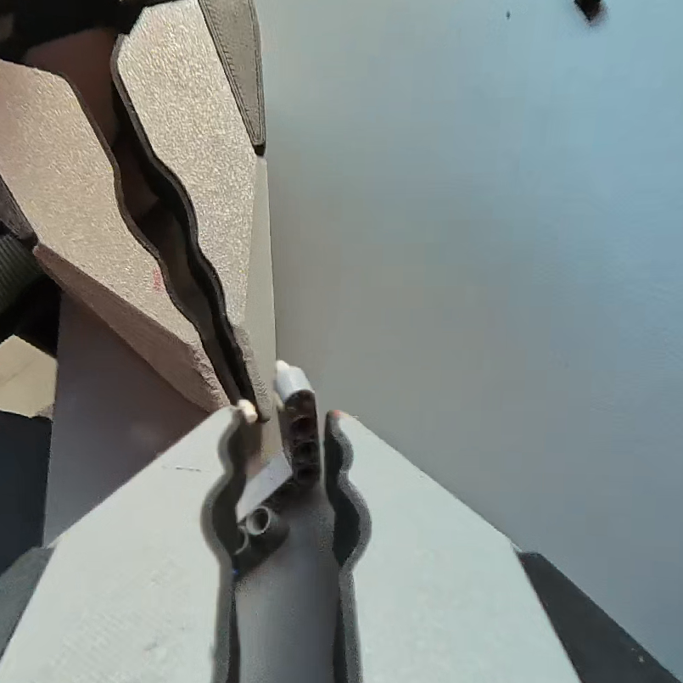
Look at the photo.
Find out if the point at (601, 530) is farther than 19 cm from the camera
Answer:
No.
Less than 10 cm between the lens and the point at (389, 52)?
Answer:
No.
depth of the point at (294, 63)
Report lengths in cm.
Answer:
24.7
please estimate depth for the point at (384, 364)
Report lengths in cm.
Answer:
16.8
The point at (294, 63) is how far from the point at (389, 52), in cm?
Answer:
4.1
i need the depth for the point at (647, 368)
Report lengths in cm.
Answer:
13.1
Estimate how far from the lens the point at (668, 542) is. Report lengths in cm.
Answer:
11.4
